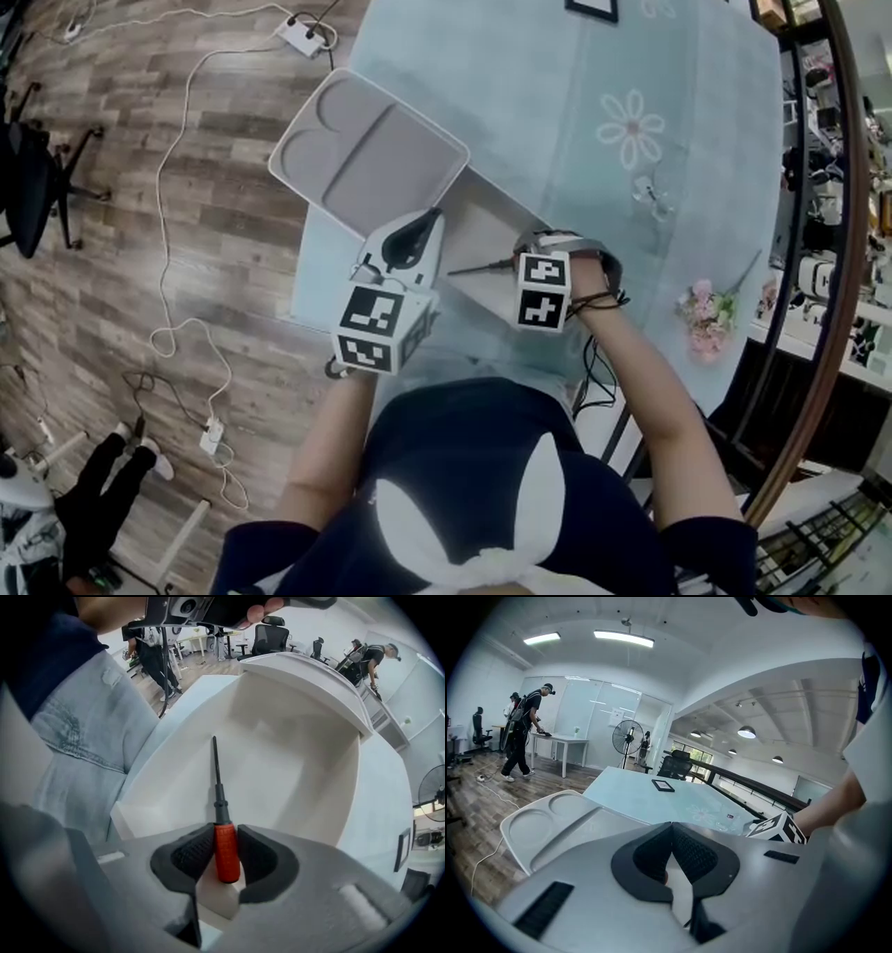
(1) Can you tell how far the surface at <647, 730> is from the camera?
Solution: 13.7 feet.
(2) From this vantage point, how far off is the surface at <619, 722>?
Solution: 8.7 feet.
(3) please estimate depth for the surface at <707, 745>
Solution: 19.1 feet.
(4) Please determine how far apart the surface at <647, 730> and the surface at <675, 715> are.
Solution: 4.6 feet.
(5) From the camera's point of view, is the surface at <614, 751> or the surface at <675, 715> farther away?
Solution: The surface at <675, 715>.
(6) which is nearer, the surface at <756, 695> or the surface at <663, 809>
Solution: The surface at <663, 809>.
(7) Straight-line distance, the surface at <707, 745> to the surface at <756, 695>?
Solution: 12.1 feet.
